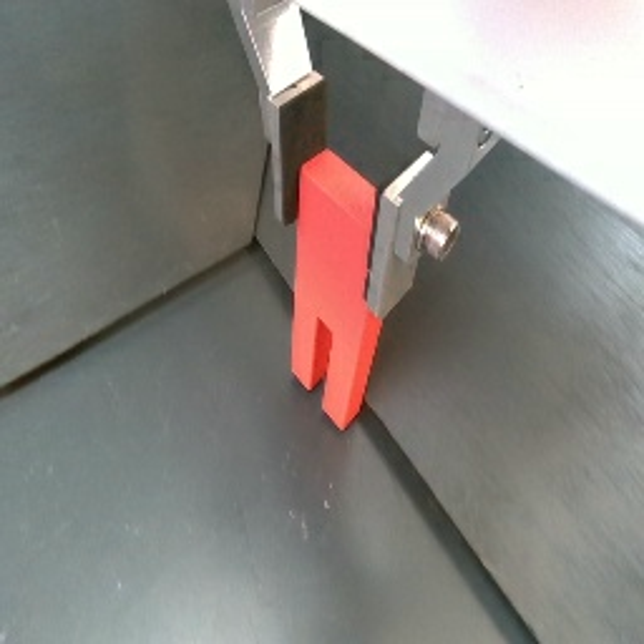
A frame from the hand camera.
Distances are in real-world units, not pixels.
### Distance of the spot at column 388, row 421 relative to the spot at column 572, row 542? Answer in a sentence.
The segment joining the spot at column 572, row 542 and the spot at column 388, row 421 has a length of 0.084 m.

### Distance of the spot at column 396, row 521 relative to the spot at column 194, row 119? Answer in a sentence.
The segment joining the spot at column 194, row 119 and the spot at column 396, row 521 has a length of 0.206 m.

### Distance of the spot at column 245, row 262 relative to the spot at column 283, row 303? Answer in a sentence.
The segment joining the spot at column 283, row 303 and the spot at column 245, row 262 has a length of 0.037 m.

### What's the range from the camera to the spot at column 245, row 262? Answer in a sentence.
The z-distance from the camera to the spot at column 245, row 262 is 0.265 m.

